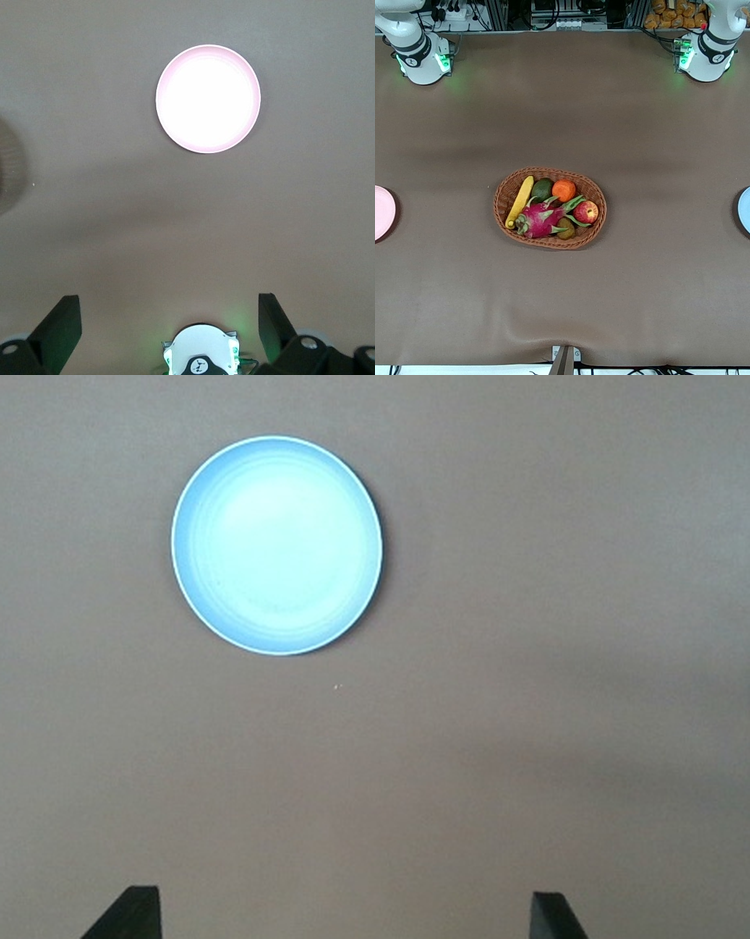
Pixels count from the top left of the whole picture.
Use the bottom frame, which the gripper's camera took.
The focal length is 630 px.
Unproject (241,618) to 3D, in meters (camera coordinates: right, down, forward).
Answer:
(-0.130, -0.037, 0.621)

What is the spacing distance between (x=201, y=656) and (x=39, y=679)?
18.0cm

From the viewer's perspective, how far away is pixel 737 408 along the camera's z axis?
0.56 m

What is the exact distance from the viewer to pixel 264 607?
2.037 ft

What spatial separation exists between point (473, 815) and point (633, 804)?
0.535ft

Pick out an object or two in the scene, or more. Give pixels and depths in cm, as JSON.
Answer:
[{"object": "blue plate", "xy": [278, 544], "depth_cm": 61.1}]

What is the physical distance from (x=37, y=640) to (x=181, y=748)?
0.611 ft

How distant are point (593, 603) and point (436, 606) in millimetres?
150

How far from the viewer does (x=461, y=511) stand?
1.960ft

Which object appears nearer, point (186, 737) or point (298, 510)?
point (298, 510)

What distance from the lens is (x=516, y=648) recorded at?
2.011 feet

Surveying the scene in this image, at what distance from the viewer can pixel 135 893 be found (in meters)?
0.14

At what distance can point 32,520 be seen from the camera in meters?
0.64

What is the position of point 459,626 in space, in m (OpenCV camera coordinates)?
(0.082, -0.029, 0.615)

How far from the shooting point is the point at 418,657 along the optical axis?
2.045 ft

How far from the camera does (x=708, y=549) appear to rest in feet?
1.91

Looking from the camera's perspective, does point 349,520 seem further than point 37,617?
No
